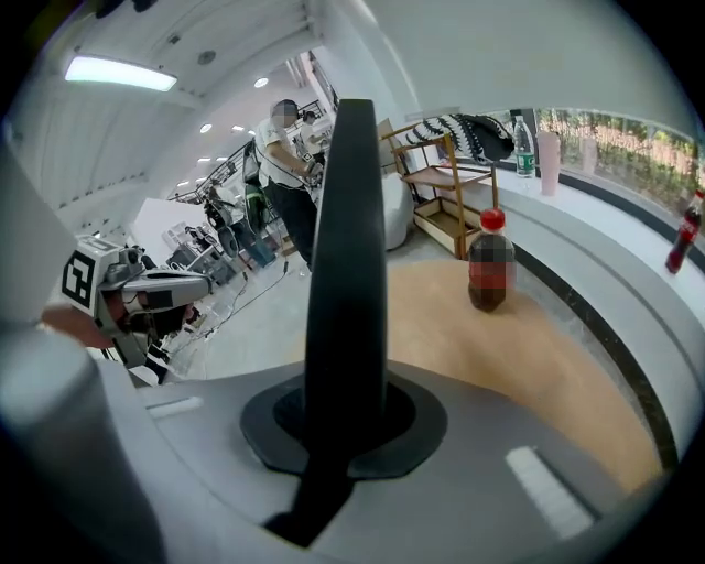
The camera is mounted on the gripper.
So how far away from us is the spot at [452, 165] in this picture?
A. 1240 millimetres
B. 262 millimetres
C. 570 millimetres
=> C
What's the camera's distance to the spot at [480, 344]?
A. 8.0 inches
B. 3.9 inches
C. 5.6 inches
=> A
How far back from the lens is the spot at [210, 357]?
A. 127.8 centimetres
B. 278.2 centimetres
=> A
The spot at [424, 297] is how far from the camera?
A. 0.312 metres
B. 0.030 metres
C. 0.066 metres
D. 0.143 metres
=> A
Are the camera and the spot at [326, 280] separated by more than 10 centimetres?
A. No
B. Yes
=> A
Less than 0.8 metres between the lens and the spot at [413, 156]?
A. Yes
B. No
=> B
